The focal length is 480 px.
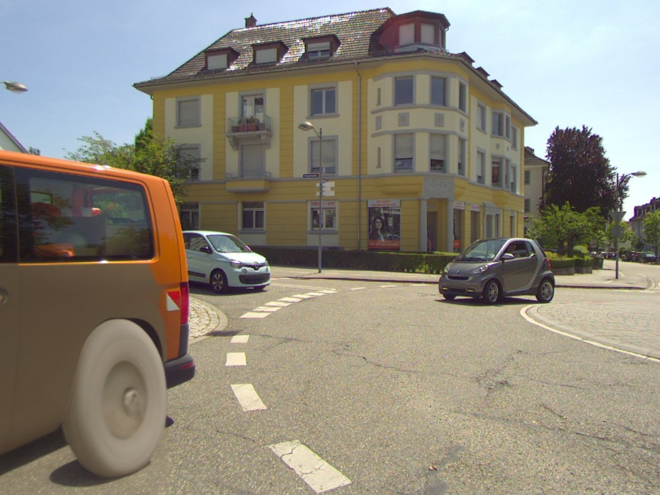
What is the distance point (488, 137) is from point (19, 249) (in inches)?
1363

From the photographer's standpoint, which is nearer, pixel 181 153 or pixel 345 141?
pixel 345 141

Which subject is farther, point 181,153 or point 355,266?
point 181,153

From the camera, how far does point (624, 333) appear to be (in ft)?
24.2

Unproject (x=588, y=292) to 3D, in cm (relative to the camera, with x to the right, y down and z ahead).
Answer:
(767, 128, 1460)

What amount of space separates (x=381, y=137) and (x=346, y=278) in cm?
1242

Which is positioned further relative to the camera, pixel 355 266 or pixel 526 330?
pixel 355 266

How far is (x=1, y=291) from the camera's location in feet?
8.88

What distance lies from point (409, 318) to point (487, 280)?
3.52m

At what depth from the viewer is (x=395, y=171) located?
86.9 ft

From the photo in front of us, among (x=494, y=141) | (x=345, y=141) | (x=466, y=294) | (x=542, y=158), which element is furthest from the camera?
(x=542, y=158)

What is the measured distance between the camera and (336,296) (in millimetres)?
11680

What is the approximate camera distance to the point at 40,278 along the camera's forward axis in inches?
114

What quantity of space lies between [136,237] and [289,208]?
25.3 meters

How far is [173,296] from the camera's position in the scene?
148 inches

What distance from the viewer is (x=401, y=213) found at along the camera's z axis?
27.1m

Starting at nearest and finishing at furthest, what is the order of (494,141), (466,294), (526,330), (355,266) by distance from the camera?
(526,330) → (466,294) → (355,266) → (494,141)

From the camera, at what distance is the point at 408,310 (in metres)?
9.69

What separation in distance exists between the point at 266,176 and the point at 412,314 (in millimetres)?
21268

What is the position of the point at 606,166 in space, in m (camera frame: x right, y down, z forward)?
(27.61, -7.79, 48.95)

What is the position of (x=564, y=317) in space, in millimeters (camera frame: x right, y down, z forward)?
(4156, 1185, 8734)

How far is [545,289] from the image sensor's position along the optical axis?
40.4 feet

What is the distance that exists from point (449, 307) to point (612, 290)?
29.2ft
